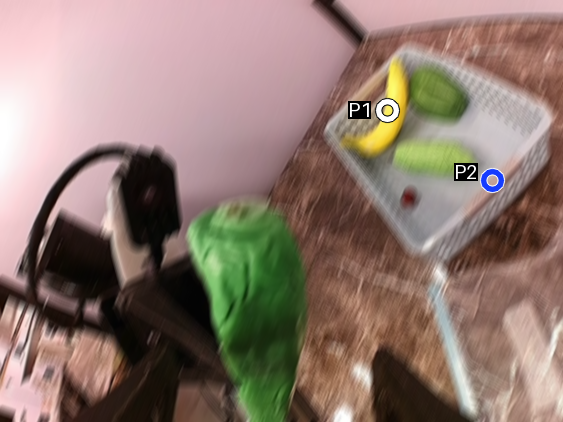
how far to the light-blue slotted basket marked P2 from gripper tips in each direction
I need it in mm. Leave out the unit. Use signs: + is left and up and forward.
-202, 15, 157
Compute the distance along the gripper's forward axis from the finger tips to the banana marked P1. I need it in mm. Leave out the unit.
364
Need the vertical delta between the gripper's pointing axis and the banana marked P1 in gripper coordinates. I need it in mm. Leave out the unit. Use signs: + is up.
48
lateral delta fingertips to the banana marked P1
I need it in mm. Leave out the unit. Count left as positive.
-164
